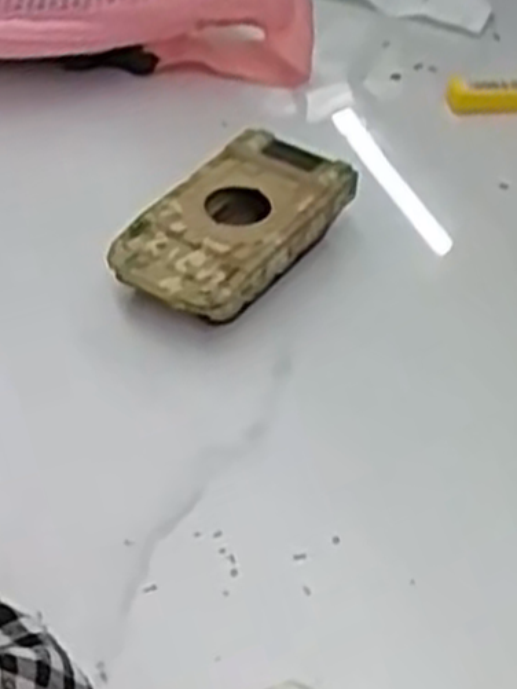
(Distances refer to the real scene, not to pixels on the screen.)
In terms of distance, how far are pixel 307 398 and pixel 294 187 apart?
9.1cm

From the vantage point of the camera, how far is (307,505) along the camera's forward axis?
333 mm

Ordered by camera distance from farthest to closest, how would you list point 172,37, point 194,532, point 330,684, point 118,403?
point 172,37, point 118,403, point 194,532, point 330,684

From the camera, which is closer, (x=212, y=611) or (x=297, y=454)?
(x=212, y=611)

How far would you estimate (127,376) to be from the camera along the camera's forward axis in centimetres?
37.1

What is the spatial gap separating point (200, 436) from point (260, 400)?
0.026 m

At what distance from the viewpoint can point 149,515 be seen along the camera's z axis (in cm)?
32.9

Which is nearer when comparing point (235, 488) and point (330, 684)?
point (330, 684)

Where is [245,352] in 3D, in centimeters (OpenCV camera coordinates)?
(-0.5, 0.3, 38.1)

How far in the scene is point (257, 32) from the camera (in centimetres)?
50.6

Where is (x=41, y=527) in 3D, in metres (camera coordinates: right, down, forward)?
(-0.065, 0.055, 0.324)

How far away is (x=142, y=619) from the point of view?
302 millimetres

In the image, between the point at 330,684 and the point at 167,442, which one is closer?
the point at 330,684

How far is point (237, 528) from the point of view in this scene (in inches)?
12.92

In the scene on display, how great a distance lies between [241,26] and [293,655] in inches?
12.04

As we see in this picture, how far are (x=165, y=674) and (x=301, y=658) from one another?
0.038 m

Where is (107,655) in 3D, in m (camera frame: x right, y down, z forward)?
(-0.041, 0.085, 0.292)

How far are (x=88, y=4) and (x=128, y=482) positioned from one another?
235 mm

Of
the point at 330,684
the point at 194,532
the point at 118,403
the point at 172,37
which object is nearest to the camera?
the point at 330,684

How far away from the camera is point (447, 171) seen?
476 millimetres

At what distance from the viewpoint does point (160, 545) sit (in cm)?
32.2

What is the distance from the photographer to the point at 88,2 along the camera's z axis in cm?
47.8

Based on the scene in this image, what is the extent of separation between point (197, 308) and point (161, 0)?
180 mm
